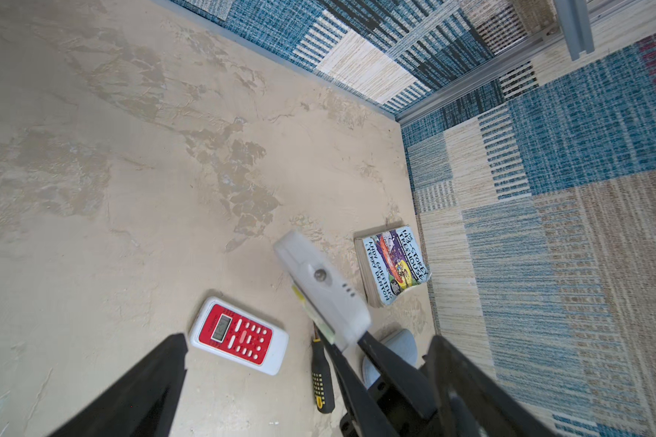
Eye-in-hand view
1. Which side should I shove the white rectangular plastic remote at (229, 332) from, left or right, so it slides out of the frame across the closer side edge?
right
2. If the gripper sweeps from the far left of the camera view to the far right, does it pass the white rectangular plastic remote after or before passing its current position?
before
